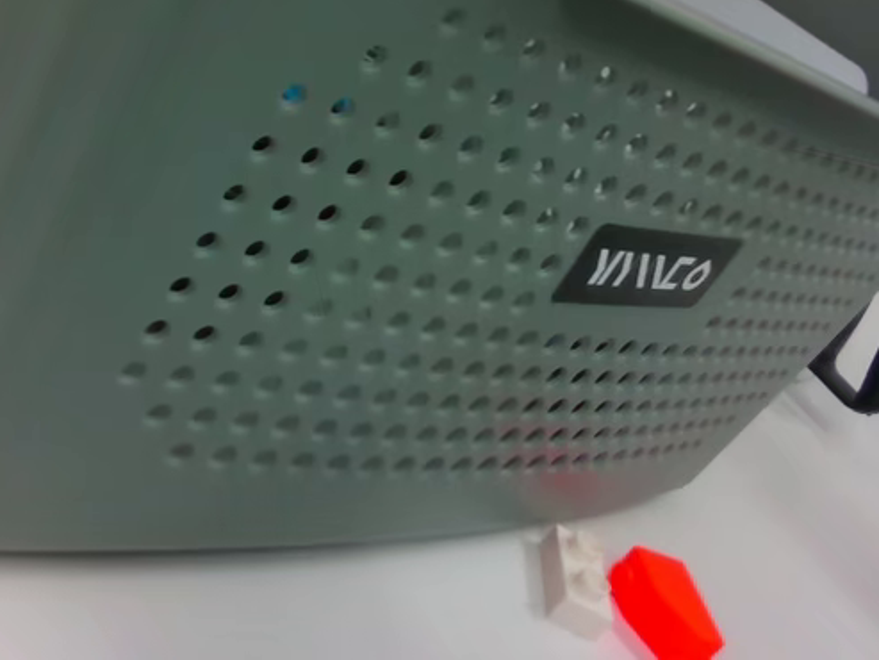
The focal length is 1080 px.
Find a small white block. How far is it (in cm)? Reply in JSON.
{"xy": [569, 575], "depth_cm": 30.9}
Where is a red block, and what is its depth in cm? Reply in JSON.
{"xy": [665, 607], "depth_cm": 31.5}
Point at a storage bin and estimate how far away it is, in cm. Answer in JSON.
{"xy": [273, 250], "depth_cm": 19.1}
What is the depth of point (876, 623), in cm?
40.0
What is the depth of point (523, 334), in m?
0.242
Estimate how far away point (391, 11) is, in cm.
16.7
